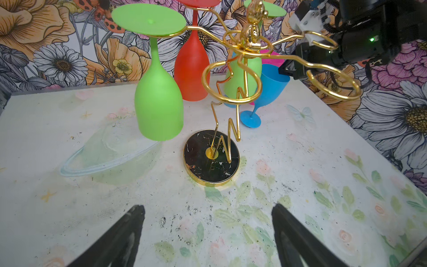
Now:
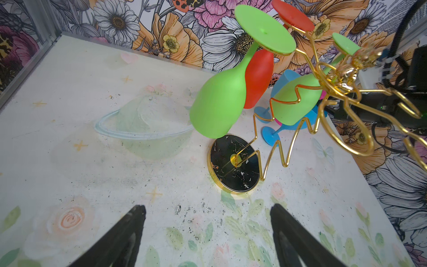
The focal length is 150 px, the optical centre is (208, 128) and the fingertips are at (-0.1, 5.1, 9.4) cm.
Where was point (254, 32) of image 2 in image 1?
[139, 26]
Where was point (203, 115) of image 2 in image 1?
[146, 121]
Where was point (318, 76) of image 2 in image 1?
[226, 45]
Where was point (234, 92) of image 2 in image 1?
[161, 88]
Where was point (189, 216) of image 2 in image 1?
[176, 224]
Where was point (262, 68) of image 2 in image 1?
[194, 57]
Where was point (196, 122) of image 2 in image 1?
[145, 130]
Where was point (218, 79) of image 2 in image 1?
[142, 82]
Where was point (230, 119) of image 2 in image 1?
[174, 115]
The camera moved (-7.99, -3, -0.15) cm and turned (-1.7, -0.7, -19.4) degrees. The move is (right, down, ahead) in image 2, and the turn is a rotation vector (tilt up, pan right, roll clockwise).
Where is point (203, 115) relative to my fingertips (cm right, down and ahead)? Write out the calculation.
Match in image 1: (146, 121)
Lens distortion: small
With the camera's turn undone = (146, 121) rotated by (1.7, 0.7, 19.4) degrees = (154, 97)
Disparity in x = 154 − 203 = -49 px
Pixels from centre = 154 − 208 = -54 px
Depth = (focal length × move right − pixels from centre × move ahead) / disparity = (150 × (-7.99) − (-54) × (-0.15)) / (-49) = (-1198.5 − 8.1) / (-49) = -1206.6 / (-49) = 24.6 cm
Right of the camera = (x − centre x) × depth / focal length = (203 − 208) × 24.6 / 150 = -0.8 cm
Down from the camera = (y − centre y) × depth / focal length = (115 − 128) × 24.6 / 150 = -2.1 cm
From the fingertips = (right, down, depth) − fingertips = (-0.8, -2.1, 24.6) − (-0.1, 5.1, 9.4) = (-0.7, -7.2, 15.2) cm
Between the fingers? no
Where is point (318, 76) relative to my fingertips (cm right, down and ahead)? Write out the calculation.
Match in image 1: (226, 45)
Lens distortion: small
With the camera's turn undone = (226, 45) rotated by (1.7, 0.7, 19.4) degrees = (256, 50)
Disparity in x = 256 − 318 = -62 px
Pixels from centre = 256 − 208 = 48 px
Depth = (focal length × move right − pixels from centre × move ahead) / disparity = (150 × (-7.99) − 48 × (-0.15)) / (-62) = (-1198.5 − (-7.2)) / (-62) = -1191.3 / (-62) = 19.2 cm
Right of the camera ≈ 14.2 cm
Down from the camera ≈ -6.2 cm
From the fingertips = (right, down, depth) − fingertips = (14.2, -6.2, 19.2) − (-0.1, 5.1, 9.4) = (14.3, -11.3, 9.8) cm
Between the fingers? no
